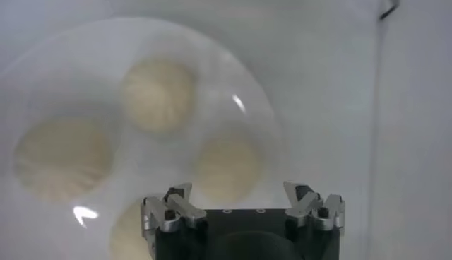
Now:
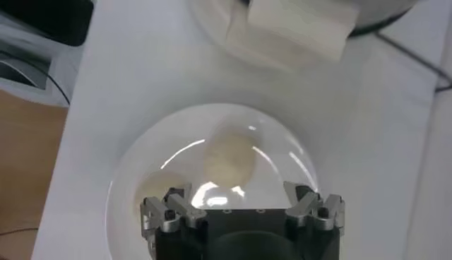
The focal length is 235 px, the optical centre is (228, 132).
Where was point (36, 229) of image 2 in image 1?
out of view
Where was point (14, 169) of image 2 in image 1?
out of view
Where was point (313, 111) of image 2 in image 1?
[253, 36]
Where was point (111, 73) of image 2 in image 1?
out of view
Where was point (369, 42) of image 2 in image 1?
out of view
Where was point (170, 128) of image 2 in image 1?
[65, 54]
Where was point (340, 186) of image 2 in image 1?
[292, 120]
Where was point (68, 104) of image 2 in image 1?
out of view
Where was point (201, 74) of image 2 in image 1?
out of view
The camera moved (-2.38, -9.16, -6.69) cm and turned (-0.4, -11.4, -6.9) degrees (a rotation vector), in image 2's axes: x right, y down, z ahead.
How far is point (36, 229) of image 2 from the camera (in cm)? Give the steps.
Same point in image 1: out of view, so can't triangulate
Depth by eye ~ 99.2 cm
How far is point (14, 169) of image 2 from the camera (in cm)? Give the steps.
Same point in image 1: out of view, so can't triangulate
Depth by eye ~ 98.0 cm
